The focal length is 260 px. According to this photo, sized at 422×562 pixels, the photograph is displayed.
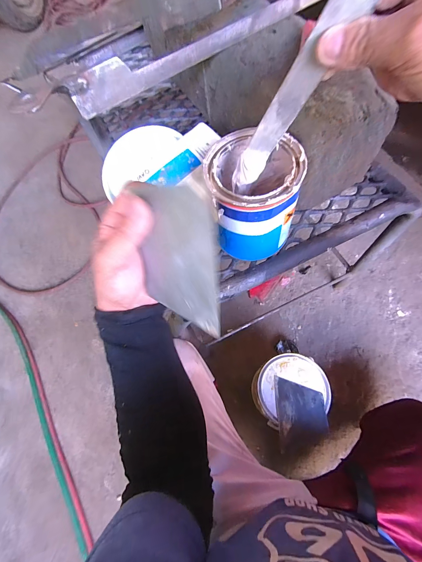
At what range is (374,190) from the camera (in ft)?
1.290

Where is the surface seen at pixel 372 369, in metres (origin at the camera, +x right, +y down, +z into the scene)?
(0.455, 0.249, 0.737)

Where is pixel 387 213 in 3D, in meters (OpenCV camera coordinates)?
(0.244, -0.093, 0.363)

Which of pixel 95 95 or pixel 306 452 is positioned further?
pixel 306 452

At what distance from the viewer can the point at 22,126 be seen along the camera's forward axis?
127.6 centimetres

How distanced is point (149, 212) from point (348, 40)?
6.67 inches

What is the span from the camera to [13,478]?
2.353ft

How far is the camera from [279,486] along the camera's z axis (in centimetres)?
38.3

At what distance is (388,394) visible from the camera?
27.94 inches

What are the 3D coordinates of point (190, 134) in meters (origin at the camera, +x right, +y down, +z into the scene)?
(-0.027, -0.188, 0.335)

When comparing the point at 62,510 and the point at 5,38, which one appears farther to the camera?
the point at 5,38

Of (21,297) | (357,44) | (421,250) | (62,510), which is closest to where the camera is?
(357,44)

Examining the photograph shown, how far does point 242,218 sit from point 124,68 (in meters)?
0.211

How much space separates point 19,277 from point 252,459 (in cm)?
97.8

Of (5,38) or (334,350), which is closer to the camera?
(334,350)

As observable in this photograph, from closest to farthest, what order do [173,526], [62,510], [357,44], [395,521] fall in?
[357,44] → [173,526] → [395,521] → [62,510]

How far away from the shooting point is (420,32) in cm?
13.7

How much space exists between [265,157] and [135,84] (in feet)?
0.570

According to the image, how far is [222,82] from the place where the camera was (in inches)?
13.80

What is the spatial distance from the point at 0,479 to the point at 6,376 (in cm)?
27.3

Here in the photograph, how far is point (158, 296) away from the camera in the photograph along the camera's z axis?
0.249 metres

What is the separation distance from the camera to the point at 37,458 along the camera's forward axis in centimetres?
72.1

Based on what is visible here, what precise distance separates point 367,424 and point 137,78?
2.469 feet
